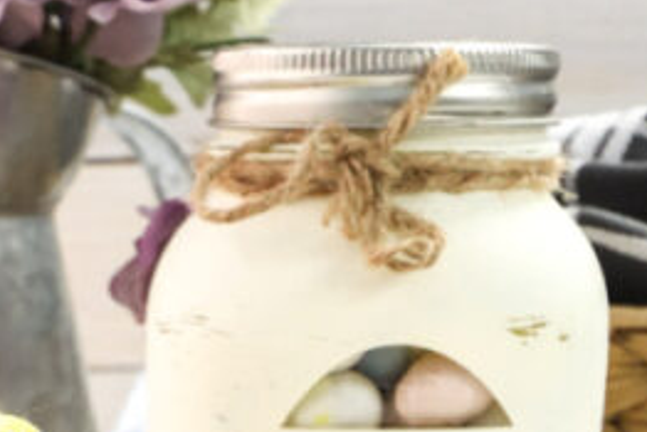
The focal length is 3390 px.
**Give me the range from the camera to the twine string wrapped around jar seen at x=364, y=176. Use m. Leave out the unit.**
0.663

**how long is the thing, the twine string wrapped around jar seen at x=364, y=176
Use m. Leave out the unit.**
0.071

